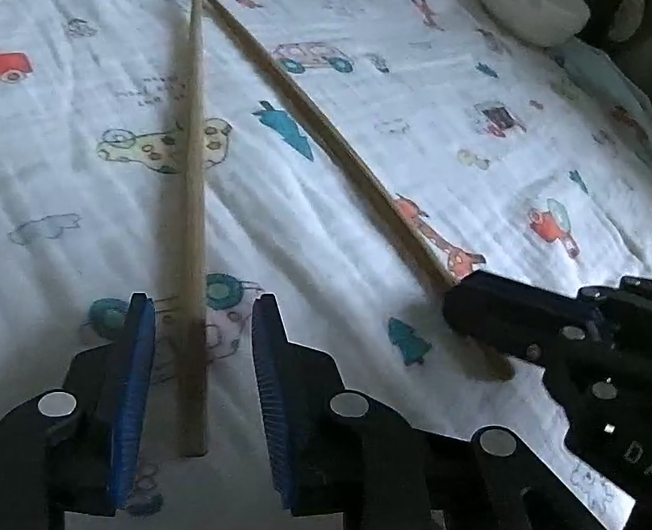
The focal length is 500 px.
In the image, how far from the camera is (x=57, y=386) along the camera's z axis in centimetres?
10.8

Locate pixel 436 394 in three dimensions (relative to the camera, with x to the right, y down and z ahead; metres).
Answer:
(0.037, 0.042, 0.156)

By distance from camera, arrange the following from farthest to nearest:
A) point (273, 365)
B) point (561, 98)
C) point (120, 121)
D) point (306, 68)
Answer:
1. point (561, 98)
2. point (306, 68)
3. point (120, 121)
4. point (273, 365)

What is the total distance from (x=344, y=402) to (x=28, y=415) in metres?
0.053

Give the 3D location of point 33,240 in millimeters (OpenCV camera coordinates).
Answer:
(-82, -5, 124)

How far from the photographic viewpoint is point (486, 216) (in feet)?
0.731

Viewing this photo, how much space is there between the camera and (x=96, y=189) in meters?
0.142

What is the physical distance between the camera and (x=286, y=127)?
19.5cm

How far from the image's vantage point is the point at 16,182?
13.0cm

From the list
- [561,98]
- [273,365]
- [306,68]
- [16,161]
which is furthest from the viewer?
[561,98]

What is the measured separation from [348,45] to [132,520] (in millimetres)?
254

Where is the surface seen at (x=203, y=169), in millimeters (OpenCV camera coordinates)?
(-41, -32, 164)

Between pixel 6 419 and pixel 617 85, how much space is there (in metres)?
0.517

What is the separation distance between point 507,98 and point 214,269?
26.0 cm

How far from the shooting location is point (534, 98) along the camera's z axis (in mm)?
342

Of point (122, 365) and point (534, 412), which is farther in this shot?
point (534, 412)

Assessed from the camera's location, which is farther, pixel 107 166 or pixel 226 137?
pixel 226 137

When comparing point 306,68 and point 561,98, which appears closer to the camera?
point 306,68

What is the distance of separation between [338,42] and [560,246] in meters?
0.165

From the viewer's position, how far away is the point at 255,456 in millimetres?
122

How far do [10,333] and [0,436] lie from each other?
0.055m

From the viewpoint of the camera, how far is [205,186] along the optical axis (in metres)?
0.161

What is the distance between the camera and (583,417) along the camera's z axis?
0.110 meters
